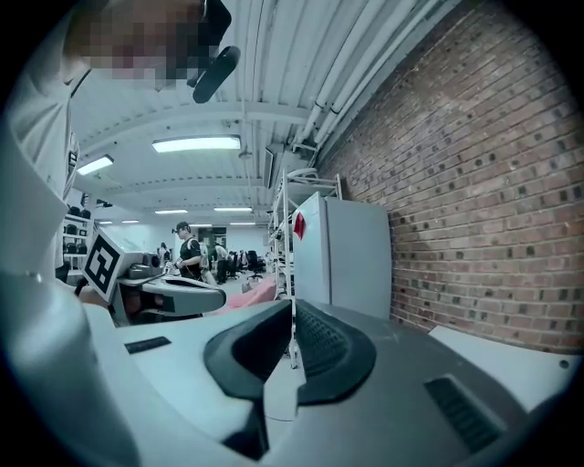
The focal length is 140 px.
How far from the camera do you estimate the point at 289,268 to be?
1.178 meters

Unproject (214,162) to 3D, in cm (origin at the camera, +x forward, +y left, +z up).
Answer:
(231.0, 154.3, 136.0)

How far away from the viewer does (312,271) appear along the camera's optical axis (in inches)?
29.92

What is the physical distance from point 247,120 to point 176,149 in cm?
100.4

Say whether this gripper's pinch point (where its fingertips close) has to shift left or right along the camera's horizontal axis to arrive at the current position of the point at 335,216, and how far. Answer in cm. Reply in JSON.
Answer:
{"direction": "right", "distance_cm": 22.9}

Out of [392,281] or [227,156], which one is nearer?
[392,281]

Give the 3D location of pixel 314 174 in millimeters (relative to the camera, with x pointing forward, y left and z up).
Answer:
(1387, -217, 611)

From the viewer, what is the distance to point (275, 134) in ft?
5.946

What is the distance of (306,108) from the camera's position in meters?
1.380

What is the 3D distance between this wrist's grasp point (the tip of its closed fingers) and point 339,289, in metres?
0.673

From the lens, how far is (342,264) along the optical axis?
69.8cm

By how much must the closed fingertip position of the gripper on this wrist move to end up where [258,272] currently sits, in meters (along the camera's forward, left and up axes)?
(4.534, 1.225, -1.352)

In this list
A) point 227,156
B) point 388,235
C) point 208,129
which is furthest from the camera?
point 227,156

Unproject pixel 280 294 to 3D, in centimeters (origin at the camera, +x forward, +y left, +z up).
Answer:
(172.6, 17.5, -82.1)

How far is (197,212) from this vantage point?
3.652 meters

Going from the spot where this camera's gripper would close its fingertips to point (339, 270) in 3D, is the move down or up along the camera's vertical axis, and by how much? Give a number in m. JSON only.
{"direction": "down", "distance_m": 0.148}

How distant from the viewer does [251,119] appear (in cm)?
149.8

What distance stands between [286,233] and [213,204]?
354.0 centimetres

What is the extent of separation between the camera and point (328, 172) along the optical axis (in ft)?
5.855

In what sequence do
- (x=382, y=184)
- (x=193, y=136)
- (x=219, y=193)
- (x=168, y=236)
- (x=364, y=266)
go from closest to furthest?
(x=364, y=266)
(x=382, y=184)
(x=193, y=136)
(x=219, y=193)
(x=168, y=236)

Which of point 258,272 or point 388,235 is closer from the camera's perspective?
point 388,235

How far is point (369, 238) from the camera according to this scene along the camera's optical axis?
2.519 ft

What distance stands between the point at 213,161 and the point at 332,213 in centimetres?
267.4

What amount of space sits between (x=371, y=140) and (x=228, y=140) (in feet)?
5.004

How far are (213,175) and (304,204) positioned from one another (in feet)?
9.496

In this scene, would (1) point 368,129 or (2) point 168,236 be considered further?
(2) point 168,236

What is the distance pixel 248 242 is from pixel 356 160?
12.453ft
